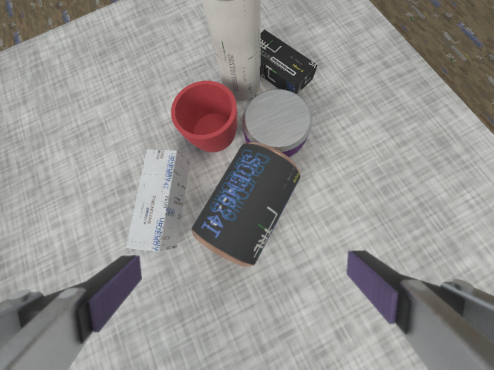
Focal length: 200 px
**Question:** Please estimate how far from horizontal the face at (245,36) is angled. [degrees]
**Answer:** 90

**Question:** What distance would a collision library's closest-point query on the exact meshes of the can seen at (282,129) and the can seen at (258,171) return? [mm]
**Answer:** 9

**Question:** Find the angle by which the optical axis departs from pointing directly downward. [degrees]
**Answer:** 14

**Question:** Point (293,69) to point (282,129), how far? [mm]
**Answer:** 94

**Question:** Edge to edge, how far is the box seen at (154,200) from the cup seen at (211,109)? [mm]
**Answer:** 17

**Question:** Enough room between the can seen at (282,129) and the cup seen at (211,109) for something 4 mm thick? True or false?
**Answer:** True

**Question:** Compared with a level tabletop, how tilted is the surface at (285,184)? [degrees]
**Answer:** 46

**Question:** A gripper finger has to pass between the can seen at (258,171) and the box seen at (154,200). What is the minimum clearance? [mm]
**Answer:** 30

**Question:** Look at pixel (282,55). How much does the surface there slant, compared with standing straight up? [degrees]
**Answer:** 90

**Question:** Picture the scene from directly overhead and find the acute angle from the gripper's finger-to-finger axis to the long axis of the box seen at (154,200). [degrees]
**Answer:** 84

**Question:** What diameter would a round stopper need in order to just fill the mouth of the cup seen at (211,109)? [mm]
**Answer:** 65

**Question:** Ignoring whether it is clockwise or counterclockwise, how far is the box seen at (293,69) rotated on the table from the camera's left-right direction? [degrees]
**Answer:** 44

